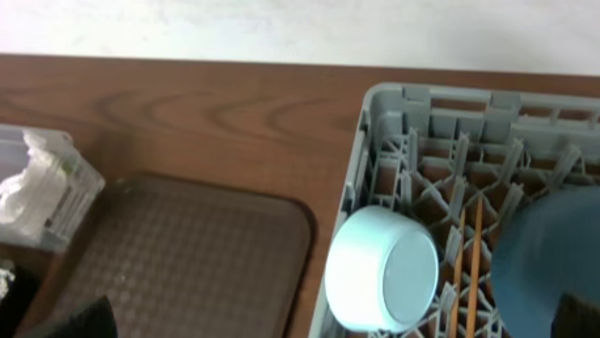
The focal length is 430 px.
point (x=41, y=157) distance to camera (cm)	55.8
point (x=15, y=243) distance to camera (cm)	58.1
point (x=451, y=258) distance to camera (cm)	44.2
point (x=583, y=256) distance to camera (cm)	33.5
point (x=341, y=170) distance to camera (cm)	54.9
point (x=324, y=245) distance to camera (cm)	49.8
point (x=43, y=246) range from camera (cm)	57.1
3D distance between point (x=451, y=258) and point (x=341, y=170) (cm)	17.9
